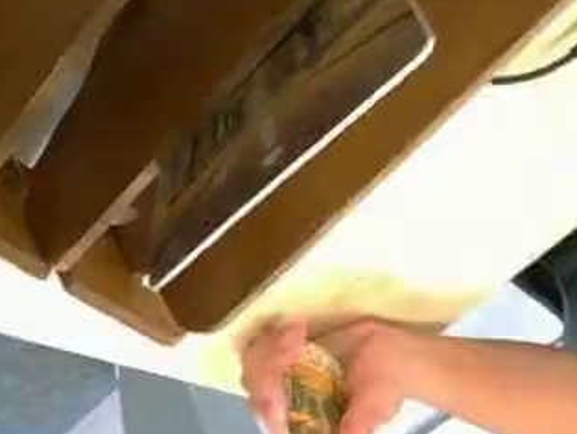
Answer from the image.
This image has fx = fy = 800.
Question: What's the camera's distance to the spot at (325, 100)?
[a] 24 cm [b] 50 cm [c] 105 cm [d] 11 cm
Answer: d

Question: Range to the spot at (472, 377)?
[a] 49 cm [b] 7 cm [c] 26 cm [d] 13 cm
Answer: a

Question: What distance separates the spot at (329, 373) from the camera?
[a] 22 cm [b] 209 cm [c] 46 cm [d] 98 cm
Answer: c

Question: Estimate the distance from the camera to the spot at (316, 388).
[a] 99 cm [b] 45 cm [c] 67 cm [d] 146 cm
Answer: b

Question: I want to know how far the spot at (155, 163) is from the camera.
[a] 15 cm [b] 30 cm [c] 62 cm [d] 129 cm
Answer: a

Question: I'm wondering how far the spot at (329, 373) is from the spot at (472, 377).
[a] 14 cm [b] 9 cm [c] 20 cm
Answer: b

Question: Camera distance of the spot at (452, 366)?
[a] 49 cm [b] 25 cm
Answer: a

